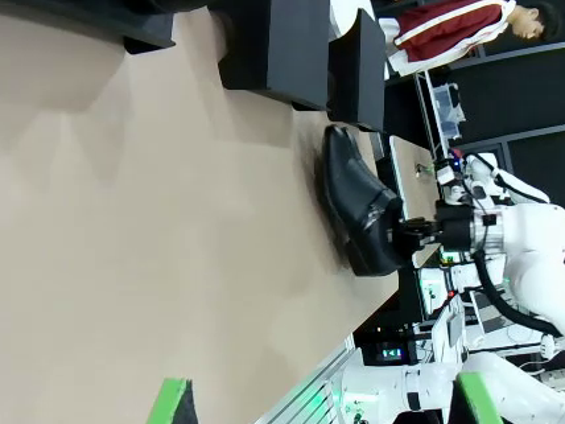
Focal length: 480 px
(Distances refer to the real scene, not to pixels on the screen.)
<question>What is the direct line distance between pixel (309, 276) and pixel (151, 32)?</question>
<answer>44.9 cm</answer>
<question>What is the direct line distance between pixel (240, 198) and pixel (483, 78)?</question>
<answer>445.7 cm</answer>
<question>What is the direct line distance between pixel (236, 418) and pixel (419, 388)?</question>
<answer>62.0 cm</answer>
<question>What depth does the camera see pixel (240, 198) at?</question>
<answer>59.3 cm</answer>
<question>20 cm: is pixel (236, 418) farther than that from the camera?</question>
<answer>Yes</answer>
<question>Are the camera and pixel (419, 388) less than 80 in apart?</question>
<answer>Yes</answer>
